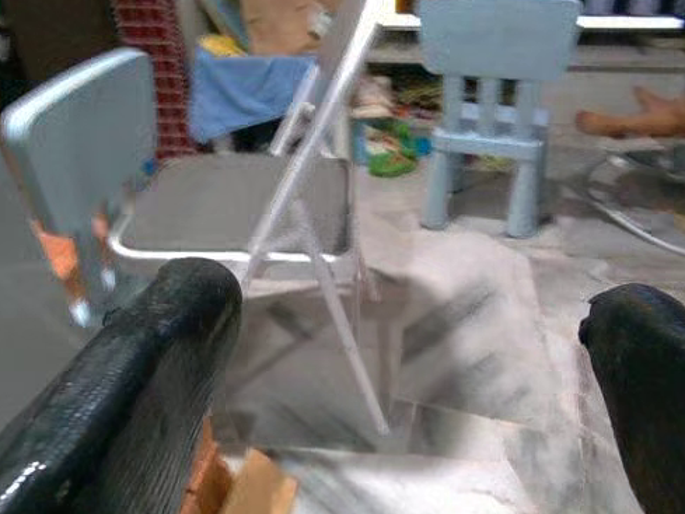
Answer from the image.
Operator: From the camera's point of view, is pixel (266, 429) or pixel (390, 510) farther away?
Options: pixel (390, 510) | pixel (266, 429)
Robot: pixel (266, 429)
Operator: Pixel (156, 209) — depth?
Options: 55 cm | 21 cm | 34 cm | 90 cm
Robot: 90 cm
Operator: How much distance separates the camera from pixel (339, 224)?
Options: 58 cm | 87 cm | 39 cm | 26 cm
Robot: 87 cm
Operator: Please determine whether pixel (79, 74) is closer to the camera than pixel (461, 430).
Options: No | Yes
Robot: Yes
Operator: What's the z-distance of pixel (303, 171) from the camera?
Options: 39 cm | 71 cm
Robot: 71 cm
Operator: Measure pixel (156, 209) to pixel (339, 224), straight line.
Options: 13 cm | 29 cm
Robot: 29 cm
